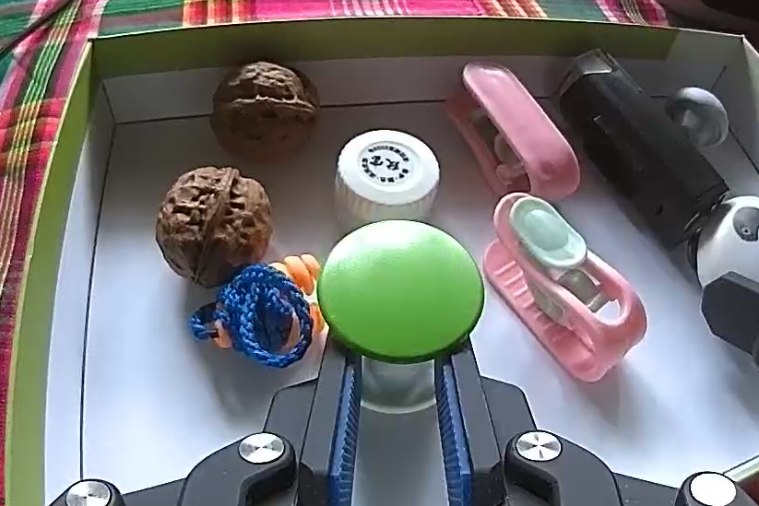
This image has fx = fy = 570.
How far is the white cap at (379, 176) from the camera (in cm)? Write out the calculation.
Real size ≈ 2.7 cm
Endpoints: (334, 181), (438, 170)
Apparent size = sqrt((438 - 334)^2 + (181 - 170)^2) = 105 px
Depth = focal length * real size / apparent size = 570 * 2.7 / 105 = 14.7 cm
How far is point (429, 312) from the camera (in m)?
0.11
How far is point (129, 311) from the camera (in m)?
0.13
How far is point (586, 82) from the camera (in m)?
0.18
